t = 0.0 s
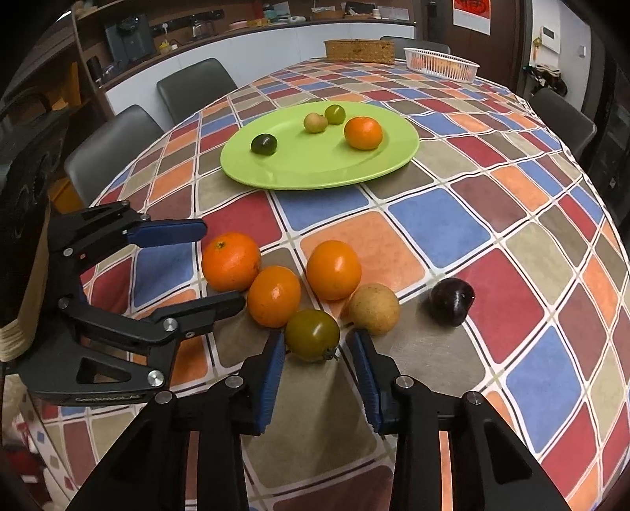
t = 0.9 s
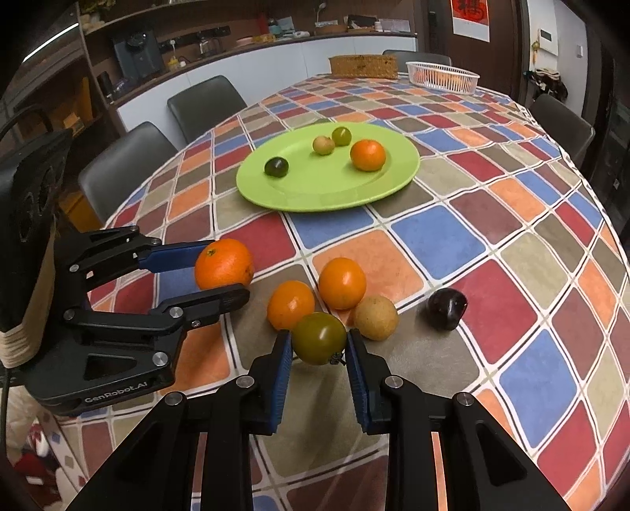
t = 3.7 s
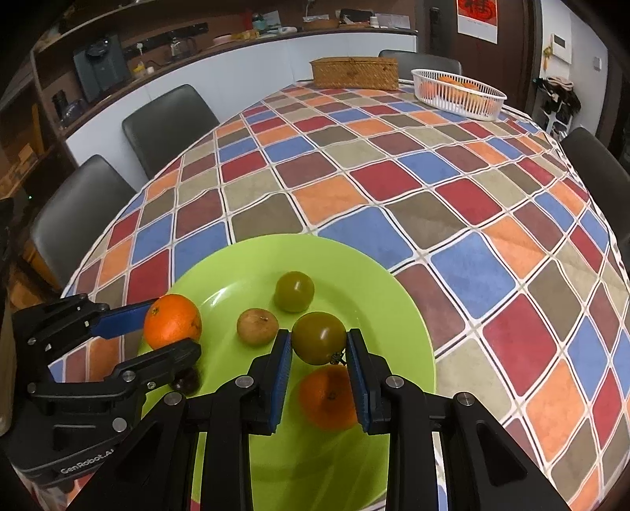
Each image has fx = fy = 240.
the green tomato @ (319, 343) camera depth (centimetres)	11
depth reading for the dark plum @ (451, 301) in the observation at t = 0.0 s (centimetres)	12
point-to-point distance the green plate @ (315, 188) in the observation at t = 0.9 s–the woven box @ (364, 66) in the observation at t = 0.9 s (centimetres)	80
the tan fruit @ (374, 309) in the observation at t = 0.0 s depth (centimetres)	12
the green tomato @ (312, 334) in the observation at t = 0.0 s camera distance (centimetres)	12
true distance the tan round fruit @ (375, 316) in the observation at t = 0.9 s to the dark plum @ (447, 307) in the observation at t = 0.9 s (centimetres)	5
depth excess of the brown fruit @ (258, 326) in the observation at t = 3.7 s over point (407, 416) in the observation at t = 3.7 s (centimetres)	9
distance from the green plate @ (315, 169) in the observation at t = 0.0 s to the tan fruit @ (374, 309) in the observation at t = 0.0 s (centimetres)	16
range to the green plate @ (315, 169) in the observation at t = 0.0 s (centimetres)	22
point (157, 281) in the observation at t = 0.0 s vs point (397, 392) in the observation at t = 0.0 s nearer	point (397, 392) in the observation at t = 0.0 s
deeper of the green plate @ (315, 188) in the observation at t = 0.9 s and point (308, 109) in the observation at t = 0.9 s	point (308, 109) in the observation at t = 0.9 s
